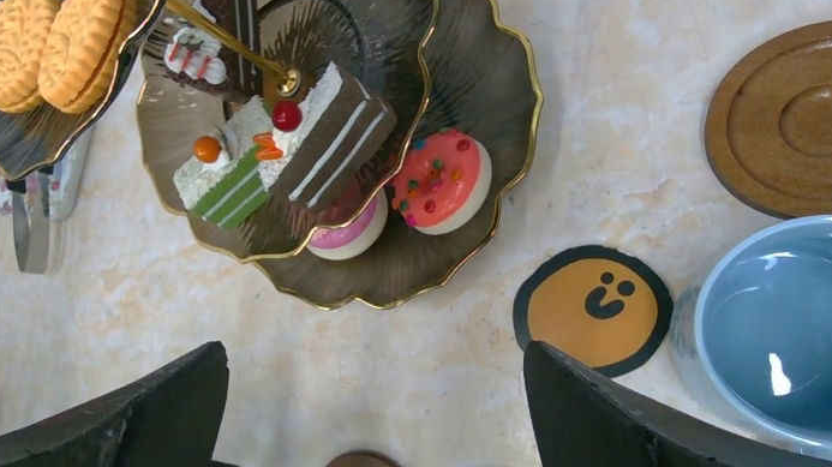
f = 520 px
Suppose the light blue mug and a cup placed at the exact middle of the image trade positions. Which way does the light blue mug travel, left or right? left
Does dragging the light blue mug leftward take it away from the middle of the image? no
